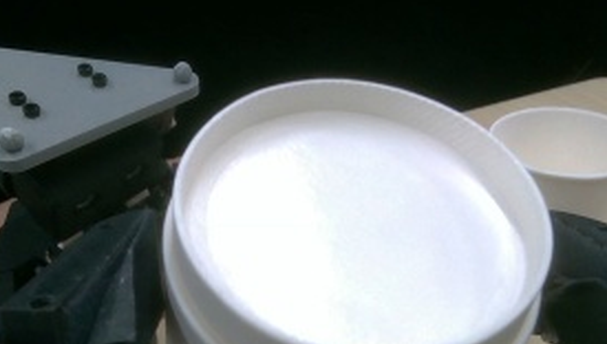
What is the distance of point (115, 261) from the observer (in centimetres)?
7.6

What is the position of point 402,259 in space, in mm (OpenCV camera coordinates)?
(16, 14, 76)

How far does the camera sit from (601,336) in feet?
0.247

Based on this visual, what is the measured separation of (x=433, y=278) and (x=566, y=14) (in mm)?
1066

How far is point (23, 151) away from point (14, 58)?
41 mm

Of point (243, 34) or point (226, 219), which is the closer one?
point (226, 219)

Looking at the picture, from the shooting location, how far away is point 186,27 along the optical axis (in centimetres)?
67.4

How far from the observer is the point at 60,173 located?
0.138 m

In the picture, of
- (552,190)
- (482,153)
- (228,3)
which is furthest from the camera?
(228,3)

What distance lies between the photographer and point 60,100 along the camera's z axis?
0.448 ft

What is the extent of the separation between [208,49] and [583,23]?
0.774 m

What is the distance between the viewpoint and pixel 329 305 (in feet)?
0.223

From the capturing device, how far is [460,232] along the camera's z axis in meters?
0.081

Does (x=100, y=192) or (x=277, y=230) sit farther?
(x=100, y=192)

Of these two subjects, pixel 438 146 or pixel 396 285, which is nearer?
pixel 396 285

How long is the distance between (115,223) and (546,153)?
1.056ft

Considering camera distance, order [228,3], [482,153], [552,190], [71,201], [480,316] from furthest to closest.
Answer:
[228,3]
[552,190]
[71,201]
[482,153]
[480,316]

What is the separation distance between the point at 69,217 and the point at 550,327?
13.3cm

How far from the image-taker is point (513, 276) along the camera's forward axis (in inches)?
2.97

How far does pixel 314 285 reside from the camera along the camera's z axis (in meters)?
0.070

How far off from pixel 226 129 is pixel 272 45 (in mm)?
674

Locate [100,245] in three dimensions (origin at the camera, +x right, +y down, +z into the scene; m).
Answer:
(-0.033, 0.012, 0.078)

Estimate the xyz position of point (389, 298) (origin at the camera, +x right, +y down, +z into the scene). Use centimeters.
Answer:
(1.3, 1.9, 7.0)
